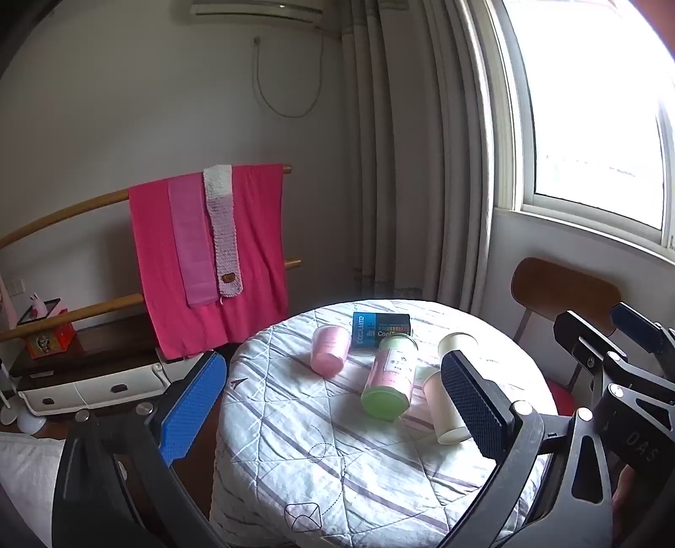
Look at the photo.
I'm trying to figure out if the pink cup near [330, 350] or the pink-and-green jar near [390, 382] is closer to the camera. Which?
The pink-and-green jar is closer.
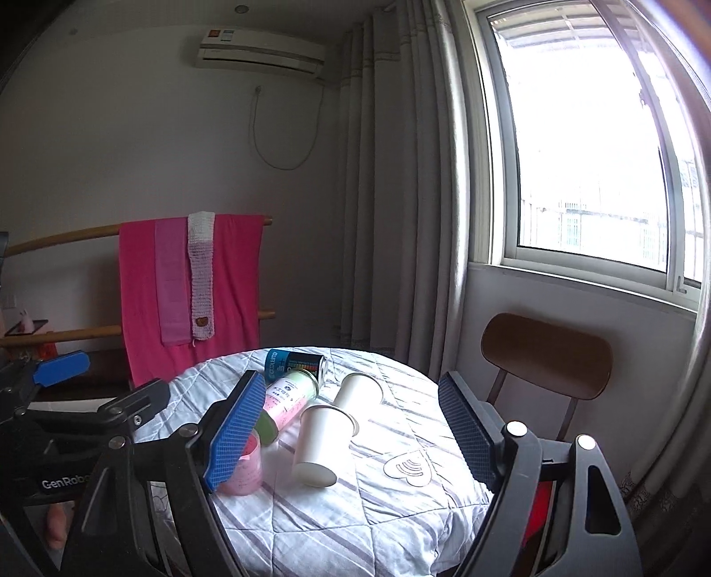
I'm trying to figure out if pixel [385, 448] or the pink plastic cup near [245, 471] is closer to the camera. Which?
The pink plastic cup near [245, 471] is closer.
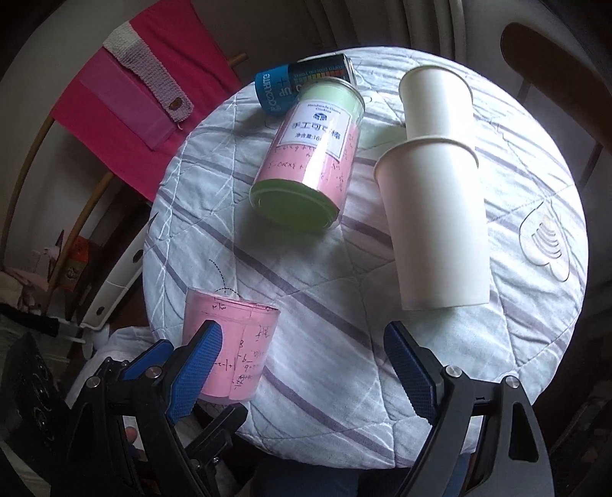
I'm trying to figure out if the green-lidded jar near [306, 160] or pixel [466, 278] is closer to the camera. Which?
Pixel [466, 278] is closer.
